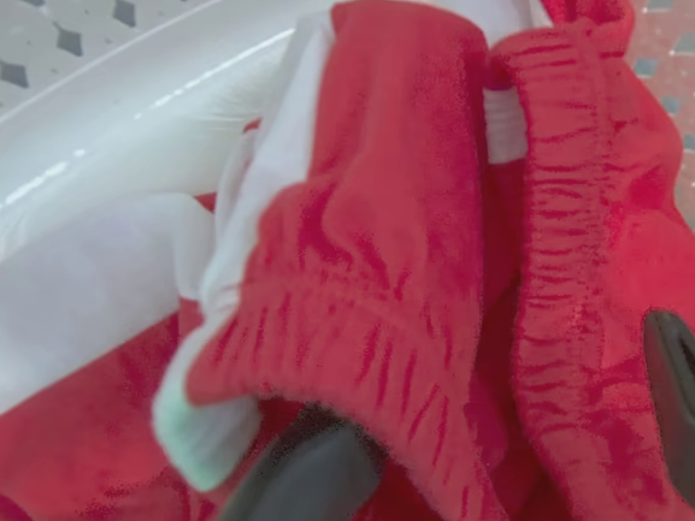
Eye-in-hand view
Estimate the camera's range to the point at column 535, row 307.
104 millimetres.
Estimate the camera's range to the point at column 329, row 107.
108 millimetres.
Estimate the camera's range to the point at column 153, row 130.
153 millimetres.
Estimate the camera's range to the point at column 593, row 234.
105 millimetres.
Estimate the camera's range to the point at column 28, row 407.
131 millimetres.
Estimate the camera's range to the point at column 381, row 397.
84 millimetres.
